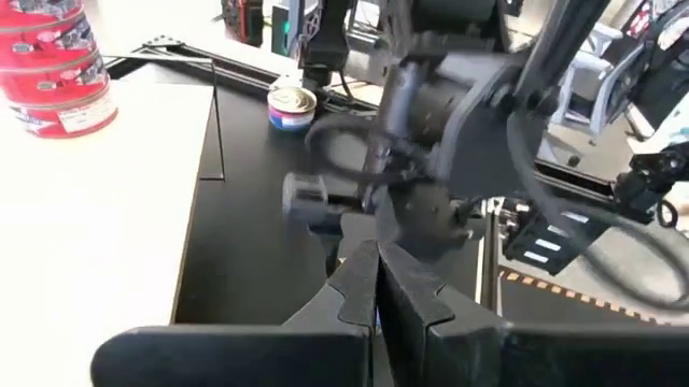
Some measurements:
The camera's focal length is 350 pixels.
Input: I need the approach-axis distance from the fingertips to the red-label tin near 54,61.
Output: 19.9 cm along the approach axis.
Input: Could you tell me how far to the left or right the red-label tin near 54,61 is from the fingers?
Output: 24.5 cm to the left.
